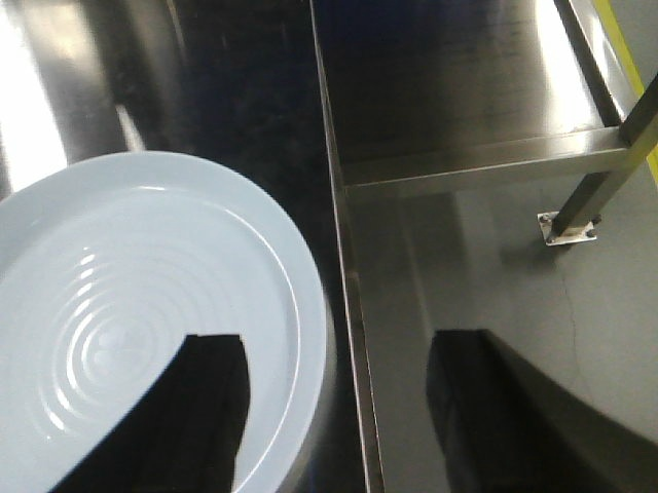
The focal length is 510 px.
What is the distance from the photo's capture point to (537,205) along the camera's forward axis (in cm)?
111.6

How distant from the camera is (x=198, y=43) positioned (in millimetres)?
307

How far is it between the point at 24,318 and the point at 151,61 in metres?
0.160

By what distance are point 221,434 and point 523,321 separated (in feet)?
3.321

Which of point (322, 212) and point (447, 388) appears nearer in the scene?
point (447, 388)

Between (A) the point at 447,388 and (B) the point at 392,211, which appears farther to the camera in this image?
(B) the point at 392,211

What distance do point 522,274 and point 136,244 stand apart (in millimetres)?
944

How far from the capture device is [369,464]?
20.4 centimetres

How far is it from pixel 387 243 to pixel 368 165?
0.425 m

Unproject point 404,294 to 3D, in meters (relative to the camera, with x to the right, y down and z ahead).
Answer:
(0.157, 0.134, 1.063)

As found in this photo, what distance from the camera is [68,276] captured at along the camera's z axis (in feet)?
0.796

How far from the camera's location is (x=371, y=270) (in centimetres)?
109.7

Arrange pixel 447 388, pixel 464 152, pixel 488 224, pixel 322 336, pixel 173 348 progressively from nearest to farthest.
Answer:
1. pixel 447 388
2. pixel 322 336
3. pixel 173 348
4. pixel 464 152
5. pixel 488 224

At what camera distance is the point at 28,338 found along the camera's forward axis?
0.760ft

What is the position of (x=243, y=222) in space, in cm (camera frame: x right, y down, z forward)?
(-4.0, -0.3, 24.1)

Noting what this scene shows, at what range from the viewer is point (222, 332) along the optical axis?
22.7 centimetres

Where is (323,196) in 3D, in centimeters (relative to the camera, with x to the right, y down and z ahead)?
(-0.3, -1.6, 25.0)

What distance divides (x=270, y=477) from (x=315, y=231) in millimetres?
105

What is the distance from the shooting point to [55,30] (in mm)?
326

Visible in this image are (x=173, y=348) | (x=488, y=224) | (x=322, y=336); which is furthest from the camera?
(x=488, y=224)

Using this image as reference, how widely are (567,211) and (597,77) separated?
24.9 centimetres

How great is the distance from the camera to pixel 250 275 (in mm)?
232

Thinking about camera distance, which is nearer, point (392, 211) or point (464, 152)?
point (464, 152)
